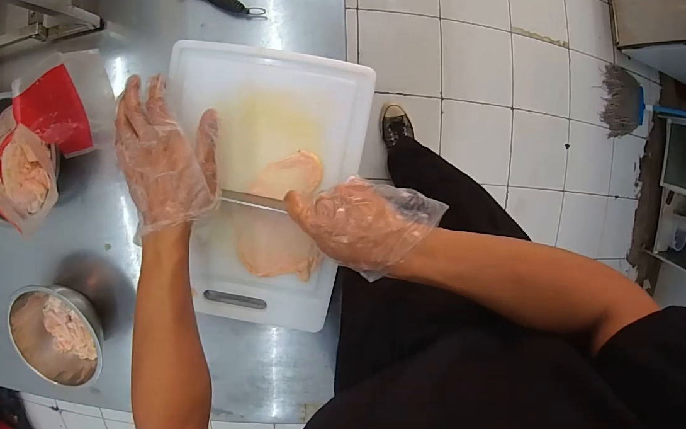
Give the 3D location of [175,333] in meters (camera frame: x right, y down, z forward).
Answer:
(-0.166, 0.118, 0.346)

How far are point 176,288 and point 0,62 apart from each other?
0.486 m

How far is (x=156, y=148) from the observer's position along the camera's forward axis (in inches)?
14.60

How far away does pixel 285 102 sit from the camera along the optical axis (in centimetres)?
42.8

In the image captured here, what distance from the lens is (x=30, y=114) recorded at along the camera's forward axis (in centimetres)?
28.2

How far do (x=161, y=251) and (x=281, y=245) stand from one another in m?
0.158

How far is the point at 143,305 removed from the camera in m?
0.353

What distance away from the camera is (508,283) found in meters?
0.321

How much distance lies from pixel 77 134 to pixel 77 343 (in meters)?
0.319

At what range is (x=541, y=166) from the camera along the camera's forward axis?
1.428 meters

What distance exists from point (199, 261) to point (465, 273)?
328 millimetres

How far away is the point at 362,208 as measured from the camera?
398 millimetres

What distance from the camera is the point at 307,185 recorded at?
462 millimetres

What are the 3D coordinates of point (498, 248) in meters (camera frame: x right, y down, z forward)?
(0.142, 0.028, 0.331)

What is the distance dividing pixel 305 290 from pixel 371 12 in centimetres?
111.7

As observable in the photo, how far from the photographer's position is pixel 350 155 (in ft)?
1.536

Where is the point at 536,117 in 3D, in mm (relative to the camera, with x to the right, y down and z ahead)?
(790, -397, 1388)
